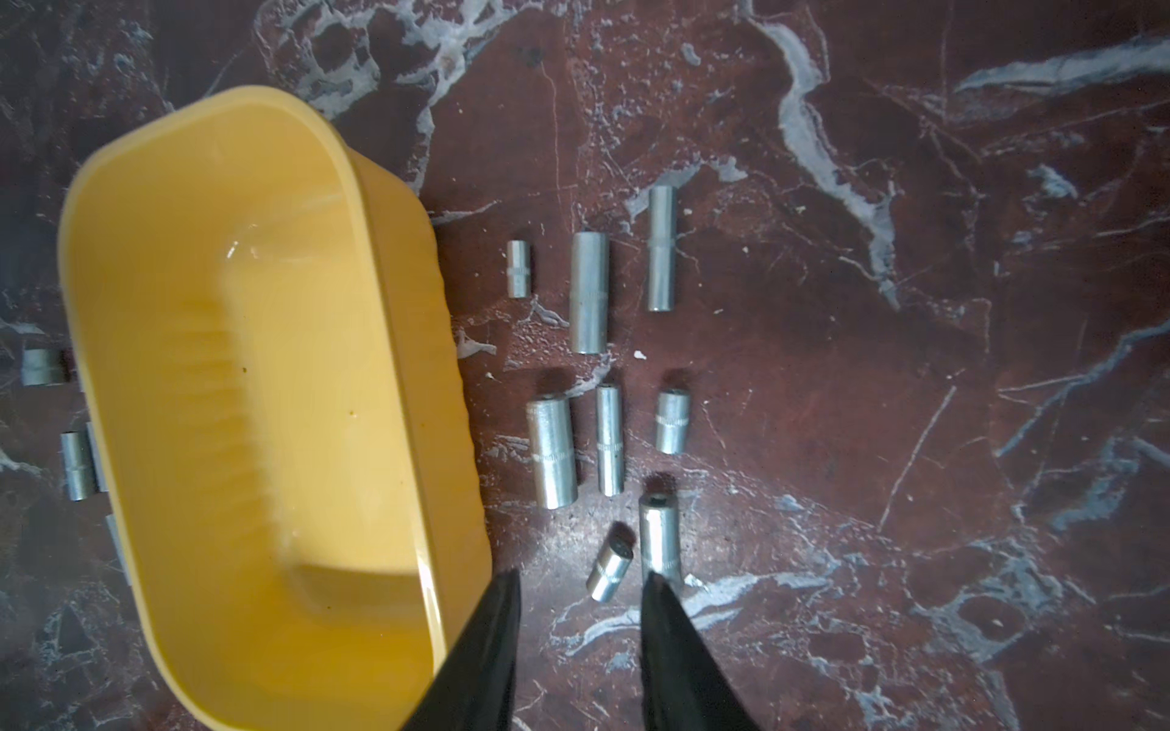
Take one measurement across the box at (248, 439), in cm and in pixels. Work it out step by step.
Real span ≈ 16.8 cm
Edge pixels: (105, 476), (462, 386)
Span in pixels = √((462 − 105)² + (476 − 386)²) = 368 px
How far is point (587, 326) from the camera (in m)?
0.177
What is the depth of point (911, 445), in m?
0.164
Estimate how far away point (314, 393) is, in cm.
23.1
